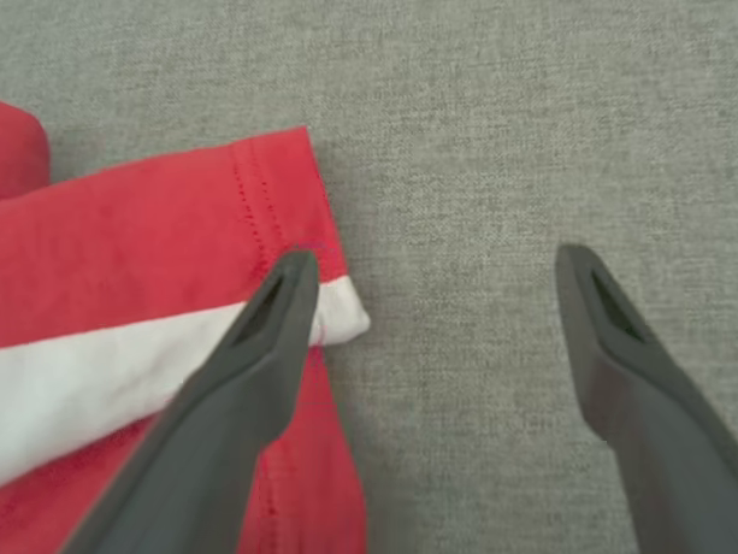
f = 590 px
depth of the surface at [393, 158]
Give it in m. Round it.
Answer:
0.15
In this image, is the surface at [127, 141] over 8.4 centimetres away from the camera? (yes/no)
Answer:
Yes
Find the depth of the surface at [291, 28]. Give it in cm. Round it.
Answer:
18
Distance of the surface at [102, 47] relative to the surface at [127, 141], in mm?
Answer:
40
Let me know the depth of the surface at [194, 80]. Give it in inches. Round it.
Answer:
7
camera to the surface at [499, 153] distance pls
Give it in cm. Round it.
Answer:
15
